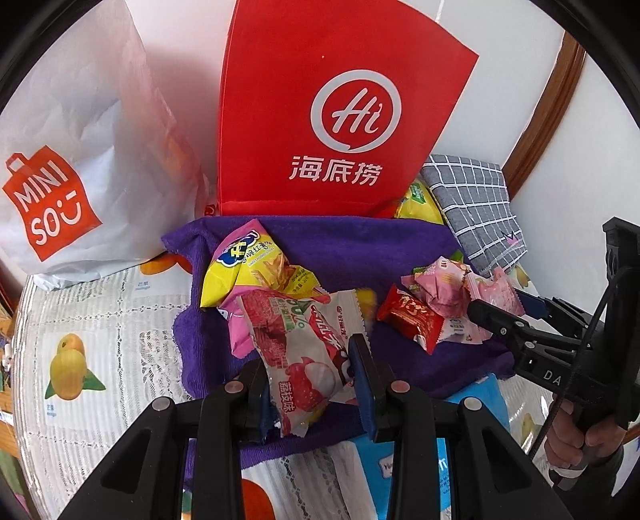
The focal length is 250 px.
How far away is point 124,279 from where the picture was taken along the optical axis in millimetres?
195

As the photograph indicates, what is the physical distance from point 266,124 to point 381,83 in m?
0.101

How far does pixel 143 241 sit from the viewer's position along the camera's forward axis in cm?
18.2

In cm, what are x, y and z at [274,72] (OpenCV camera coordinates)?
(-2.9, -14.5, 12.6)

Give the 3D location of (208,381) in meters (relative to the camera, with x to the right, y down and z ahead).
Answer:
(-0.071, 0.068, 0.142)

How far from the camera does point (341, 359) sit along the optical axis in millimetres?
109

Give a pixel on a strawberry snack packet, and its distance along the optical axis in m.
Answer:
(298, 356), 0.099 m

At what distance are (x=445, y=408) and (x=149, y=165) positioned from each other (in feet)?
0.744

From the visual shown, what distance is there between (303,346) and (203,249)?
0.480ft

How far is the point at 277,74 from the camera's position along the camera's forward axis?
0.421ft

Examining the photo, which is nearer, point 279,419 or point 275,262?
point 279,419

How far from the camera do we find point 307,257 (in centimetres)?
26.3

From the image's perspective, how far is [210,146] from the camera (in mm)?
251

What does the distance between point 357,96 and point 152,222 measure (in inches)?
8.02

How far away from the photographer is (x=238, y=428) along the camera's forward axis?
0.214 feet

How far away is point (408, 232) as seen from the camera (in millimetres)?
306

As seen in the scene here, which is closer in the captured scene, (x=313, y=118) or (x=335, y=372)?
(x=335, y=372)

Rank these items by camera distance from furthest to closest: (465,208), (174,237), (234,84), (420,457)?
(465,208) → (174,237) → (234,84) → (420,457)
